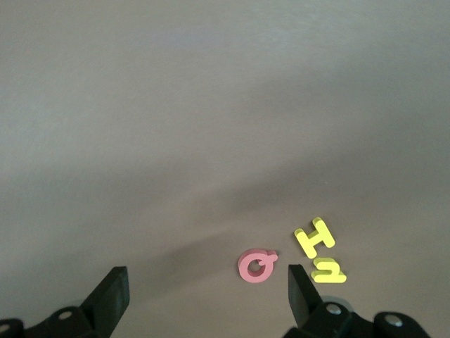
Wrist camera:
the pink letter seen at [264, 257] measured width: 0.03m
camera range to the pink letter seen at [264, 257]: 0.25m
